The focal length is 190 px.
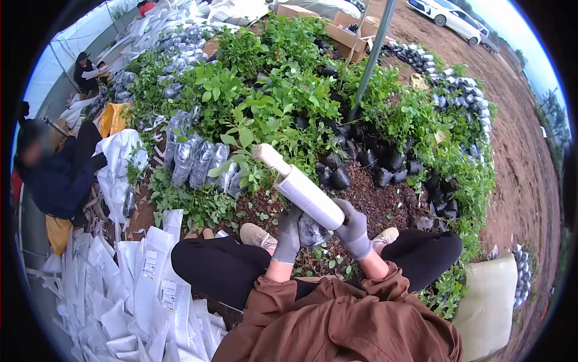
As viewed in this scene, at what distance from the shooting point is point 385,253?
0.65 m

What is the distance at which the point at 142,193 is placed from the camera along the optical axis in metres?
0.76

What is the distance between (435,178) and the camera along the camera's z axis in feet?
2.97

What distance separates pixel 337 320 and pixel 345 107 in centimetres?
90.9

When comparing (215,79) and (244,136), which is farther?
(215,79)

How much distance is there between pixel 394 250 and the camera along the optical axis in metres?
0.61

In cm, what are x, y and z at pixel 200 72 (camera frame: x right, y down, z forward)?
(-31.2, -38.0, 47.3)

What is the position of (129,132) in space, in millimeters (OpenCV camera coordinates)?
(-907, -301, 685)

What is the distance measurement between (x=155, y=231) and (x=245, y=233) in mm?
389

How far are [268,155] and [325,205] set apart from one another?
14.3cm

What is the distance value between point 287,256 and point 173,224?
1.900ft

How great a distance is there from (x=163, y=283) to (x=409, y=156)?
1312 mm

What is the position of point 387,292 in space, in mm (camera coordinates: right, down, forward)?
(216, 243, 335)

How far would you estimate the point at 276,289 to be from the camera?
357mm

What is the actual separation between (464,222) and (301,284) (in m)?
0.98

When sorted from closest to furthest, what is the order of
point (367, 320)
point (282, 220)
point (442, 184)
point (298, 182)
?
point (367, 320)
point (298, 182)
point (282, 220)
point (442, 184)

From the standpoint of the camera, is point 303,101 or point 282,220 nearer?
point 282,220

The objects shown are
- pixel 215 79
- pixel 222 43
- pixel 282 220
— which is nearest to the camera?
pixel 282 220

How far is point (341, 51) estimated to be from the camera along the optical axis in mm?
1310

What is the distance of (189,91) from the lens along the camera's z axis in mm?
837

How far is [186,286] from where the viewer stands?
54.5cm

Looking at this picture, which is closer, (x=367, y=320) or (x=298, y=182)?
(x=367, y=320)

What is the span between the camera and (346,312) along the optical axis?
243 millimetres
